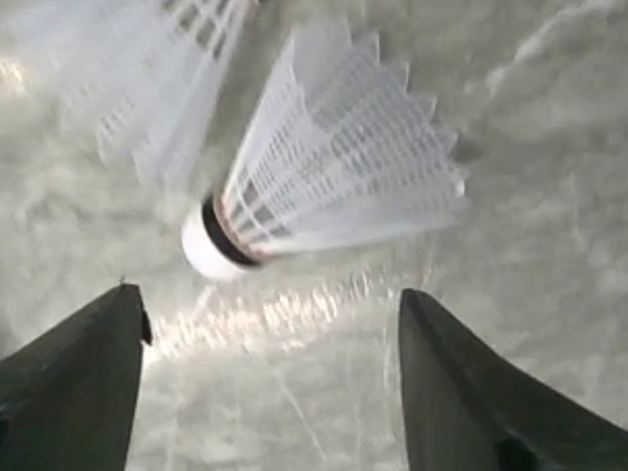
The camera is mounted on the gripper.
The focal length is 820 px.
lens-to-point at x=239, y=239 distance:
24 cm
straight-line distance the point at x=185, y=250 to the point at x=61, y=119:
6 cm
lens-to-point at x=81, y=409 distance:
11 cm
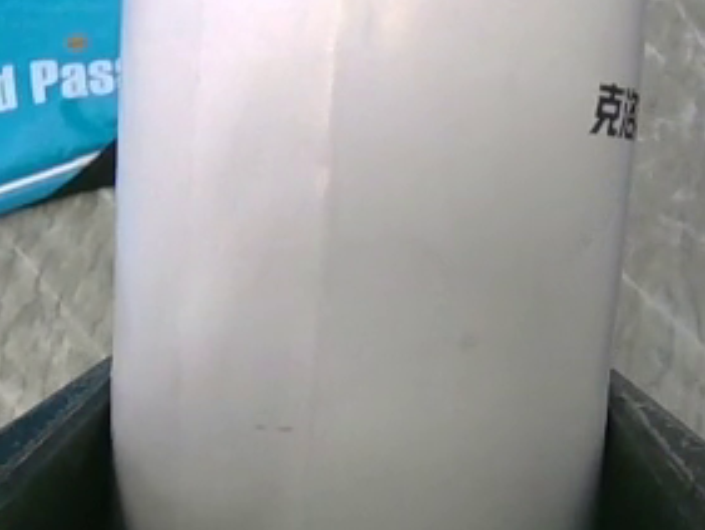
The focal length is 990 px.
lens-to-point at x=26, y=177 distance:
39 cm
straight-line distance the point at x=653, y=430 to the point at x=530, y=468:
2 cm
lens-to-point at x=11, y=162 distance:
38 cm
